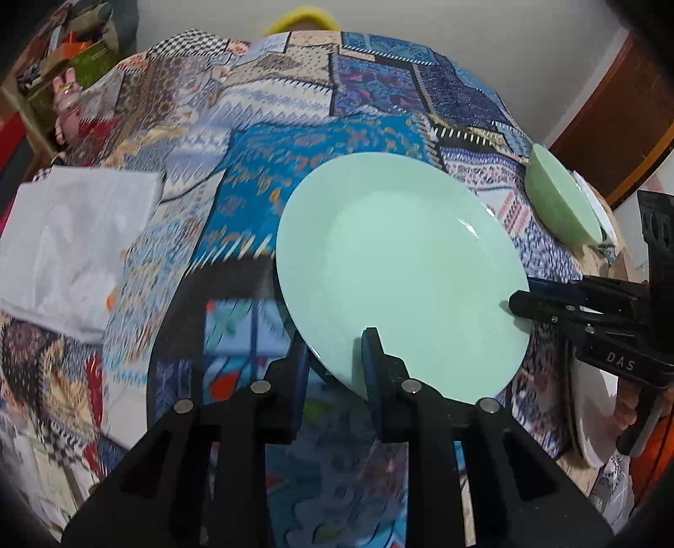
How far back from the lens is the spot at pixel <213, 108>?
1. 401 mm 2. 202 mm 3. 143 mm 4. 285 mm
4
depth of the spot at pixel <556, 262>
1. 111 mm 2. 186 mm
2
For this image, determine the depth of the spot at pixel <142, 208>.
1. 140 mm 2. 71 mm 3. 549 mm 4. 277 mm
4
